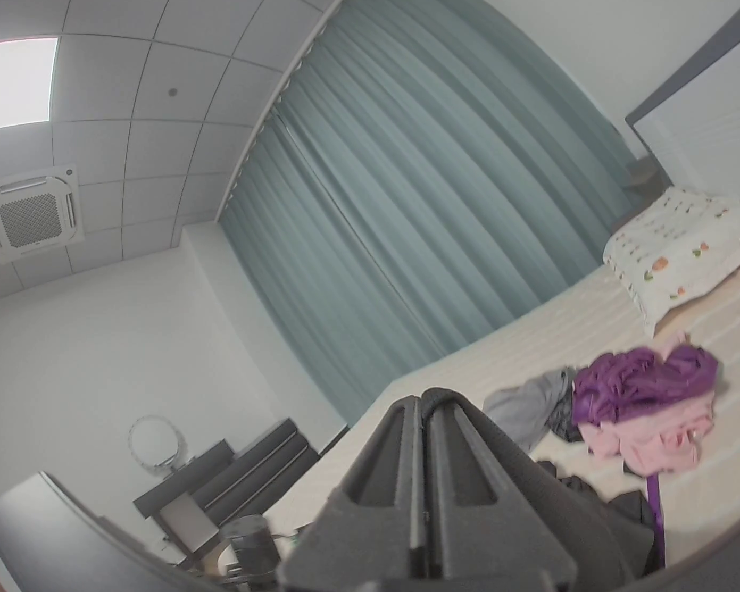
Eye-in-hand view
Checking the surface at x=198, y=223 against the surface at x=266, y=108, the farther from the camera turns out to be the surface at x=198, y=223.
From the lens, the surface at x=542, y=298 is about 1.43 metres away.
The surface at x=447, y=301 sits 1.80 metres from the camera.
In camera coordinates, the surface at x=662, y=144 has a depth of 0.54 metres.
The camera's distance to the surface at x=538, y=366 comes out to 0.76 metres.
The distance from the camera to the surface at x=239, y=469 is 2.20 metres.
In the real scene, the surface at x=542, y=298 and the surface at x=447, y=301 are separated by 0.62 metres, point to point.
Measured point to point, the surface at x=239, y=469 and the surface at x=662, y=144 are 3.44 metres apart.
